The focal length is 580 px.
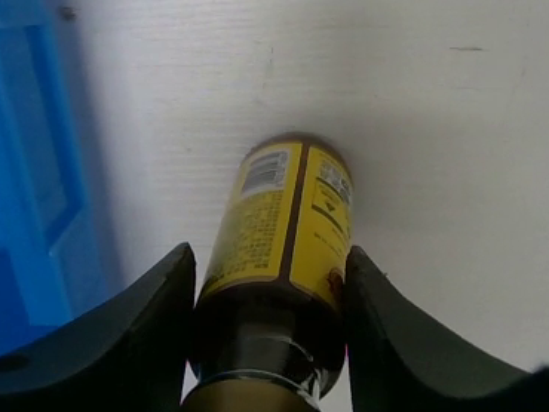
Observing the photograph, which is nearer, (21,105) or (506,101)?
(21,105)

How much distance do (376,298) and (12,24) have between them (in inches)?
5.23

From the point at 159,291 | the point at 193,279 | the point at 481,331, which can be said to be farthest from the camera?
the point at 481,331

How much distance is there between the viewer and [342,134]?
8.58 inches

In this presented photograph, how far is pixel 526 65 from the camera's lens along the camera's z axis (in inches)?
7.88

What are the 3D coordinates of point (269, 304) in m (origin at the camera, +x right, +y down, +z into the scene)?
(-0.001, 0.022, 0.131)

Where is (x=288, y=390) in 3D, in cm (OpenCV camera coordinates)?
(0.3, 3.4, 10.8)

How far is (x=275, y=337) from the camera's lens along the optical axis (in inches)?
4.85

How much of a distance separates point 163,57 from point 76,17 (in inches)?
1.34

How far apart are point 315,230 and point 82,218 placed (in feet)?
0.31

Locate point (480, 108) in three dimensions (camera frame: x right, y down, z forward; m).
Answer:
(0.075, -0.035, 0.208)

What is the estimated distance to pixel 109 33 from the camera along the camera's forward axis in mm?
212

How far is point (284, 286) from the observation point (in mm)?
132

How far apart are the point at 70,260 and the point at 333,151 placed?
10.0 cm

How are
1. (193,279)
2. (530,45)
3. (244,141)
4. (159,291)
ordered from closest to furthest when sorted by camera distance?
(159,291)
(193,279)
(530,45)
(244,141)

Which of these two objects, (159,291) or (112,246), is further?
(112,246)

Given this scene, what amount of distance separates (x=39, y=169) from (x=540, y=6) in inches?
6.87

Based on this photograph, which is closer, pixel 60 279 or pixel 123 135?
pixel 60 279

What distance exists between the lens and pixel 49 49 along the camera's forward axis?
0.617 feet

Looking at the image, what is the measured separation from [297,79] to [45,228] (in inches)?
3.96

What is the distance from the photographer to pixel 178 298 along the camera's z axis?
0.12m

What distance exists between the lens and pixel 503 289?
239 millimetres

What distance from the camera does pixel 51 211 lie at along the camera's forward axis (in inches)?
7.66
